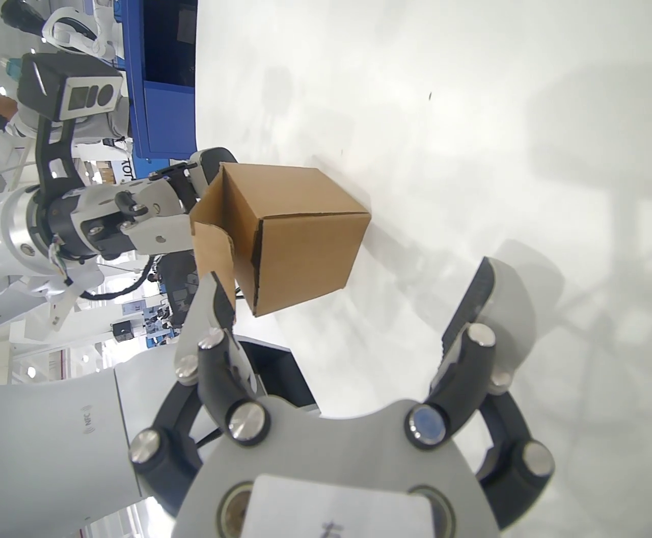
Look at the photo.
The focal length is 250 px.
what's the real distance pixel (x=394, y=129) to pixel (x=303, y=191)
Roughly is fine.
The segment joining pixel (x=394, y=129) and pixel (x=303, y=191) has a length of 7 cm.

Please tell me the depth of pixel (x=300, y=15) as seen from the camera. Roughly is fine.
The distance from the camera to pixel (x=300, y=15) comes out to 20 cm.

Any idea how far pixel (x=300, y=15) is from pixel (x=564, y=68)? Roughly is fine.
Pixel (x=564, y=68) lies at a distance from pixel (x=300, y=15) of about 21 cm.

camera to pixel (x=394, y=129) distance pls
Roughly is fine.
Measured from the camera, pixel (x=394, y=129) is 15 cm away.

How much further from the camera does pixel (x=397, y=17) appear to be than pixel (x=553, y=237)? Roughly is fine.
Relative to pixel (x=553, y=237), pixel (x=397, y=17) is further back by 3 cm.

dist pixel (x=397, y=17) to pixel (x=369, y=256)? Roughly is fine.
distance from pixel (x=397, y=17) to pixel (x=369, y=256) is roughly 15 cm

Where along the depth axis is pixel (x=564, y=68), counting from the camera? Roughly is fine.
In this image, the depth of pixel (x=564, y=68) is roughly 8 cm.

